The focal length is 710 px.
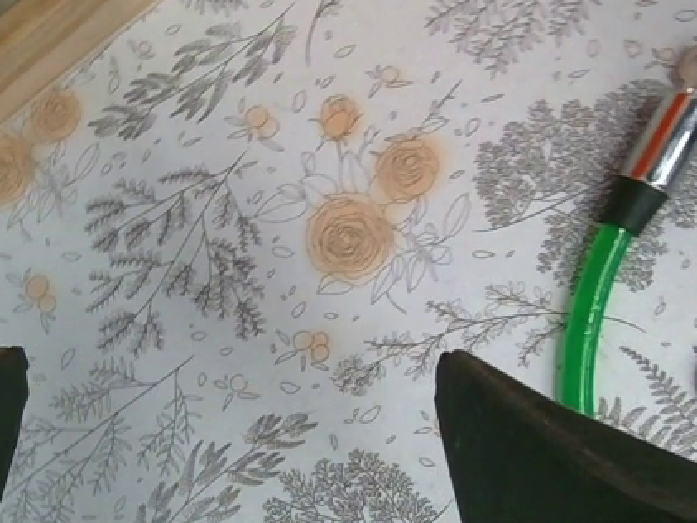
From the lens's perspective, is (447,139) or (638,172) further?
(447,139)

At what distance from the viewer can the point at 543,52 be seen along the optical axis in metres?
0.327

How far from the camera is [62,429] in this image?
336 mm

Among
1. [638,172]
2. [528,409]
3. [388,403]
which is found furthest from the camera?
[388,403]

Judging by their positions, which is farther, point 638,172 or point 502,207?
point 502,207

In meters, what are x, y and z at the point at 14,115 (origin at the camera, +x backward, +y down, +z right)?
(-0.342, -0.075, -0.170)

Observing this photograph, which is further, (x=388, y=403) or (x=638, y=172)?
(x=388, y=403)

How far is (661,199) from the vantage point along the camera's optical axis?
0.998ft

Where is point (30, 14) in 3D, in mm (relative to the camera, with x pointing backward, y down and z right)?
(-292, -108, -137)

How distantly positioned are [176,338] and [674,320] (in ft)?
0.716

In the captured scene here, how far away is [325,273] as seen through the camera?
33.0 centimetres

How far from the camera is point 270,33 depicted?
336 millimetres

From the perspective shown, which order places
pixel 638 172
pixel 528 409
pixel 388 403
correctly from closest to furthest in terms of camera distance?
pixel 528 409
pixel 638 172
pixel 388 403

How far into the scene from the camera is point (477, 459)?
0.129 m

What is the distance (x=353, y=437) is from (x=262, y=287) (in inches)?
3.17

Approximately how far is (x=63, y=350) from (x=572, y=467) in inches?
11.72

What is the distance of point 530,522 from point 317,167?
244 mm

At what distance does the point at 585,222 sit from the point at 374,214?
0.293 ft

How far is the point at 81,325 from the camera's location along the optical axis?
338 mm

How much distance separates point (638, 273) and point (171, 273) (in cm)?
20.7

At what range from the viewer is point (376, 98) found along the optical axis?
332 mm

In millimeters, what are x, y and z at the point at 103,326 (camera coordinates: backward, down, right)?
(-337, 32, -121)

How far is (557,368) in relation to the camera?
322mm
